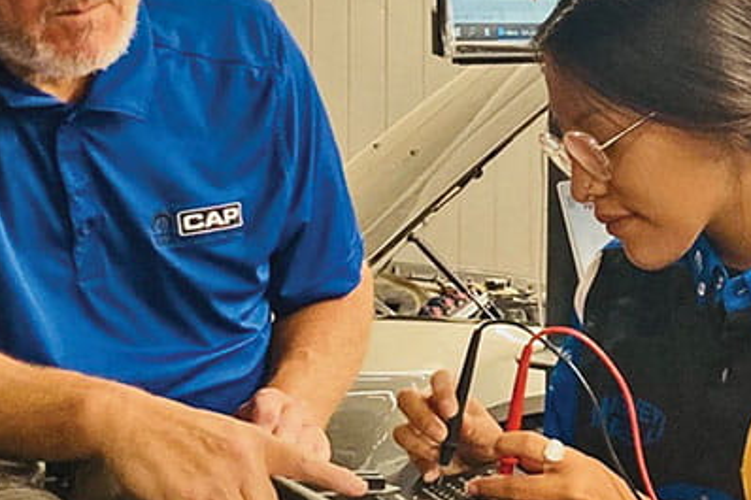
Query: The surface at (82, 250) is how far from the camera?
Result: Around 145 cm.
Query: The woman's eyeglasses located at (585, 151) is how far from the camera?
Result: Around 133 cm.
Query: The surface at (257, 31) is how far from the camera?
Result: Around 157 cm.
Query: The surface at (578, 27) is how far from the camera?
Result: Around 135 cm.
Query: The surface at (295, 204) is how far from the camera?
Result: Around 159 cm.
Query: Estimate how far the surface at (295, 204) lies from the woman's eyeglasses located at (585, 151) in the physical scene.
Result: Approximately 36 cm.
